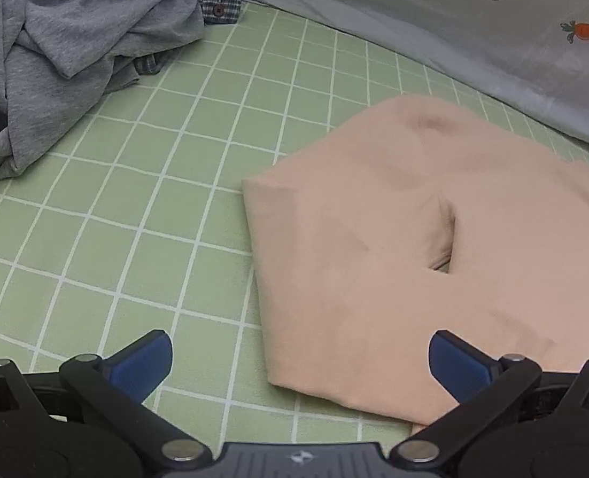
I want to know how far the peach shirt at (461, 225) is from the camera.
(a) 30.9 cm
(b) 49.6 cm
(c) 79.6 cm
(a)
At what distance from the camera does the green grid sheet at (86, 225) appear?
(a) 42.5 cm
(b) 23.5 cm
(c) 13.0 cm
(b)
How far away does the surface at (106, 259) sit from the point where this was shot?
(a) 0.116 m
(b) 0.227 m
(b)
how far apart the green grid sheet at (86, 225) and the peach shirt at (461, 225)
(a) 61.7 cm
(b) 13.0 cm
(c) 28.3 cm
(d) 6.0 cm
(c)
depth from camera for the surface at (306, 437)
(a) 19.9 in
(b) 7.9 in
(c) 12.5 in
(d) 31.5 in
(b)
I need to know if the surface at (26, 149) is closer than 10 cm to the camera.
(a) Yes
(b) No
(b)
